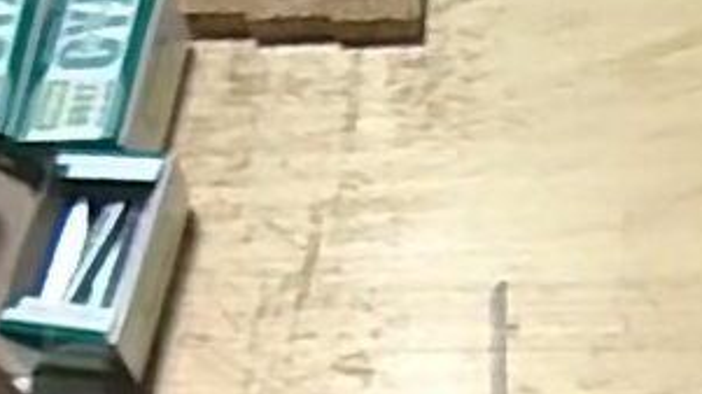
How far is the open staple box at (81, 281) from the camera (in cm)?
68.1
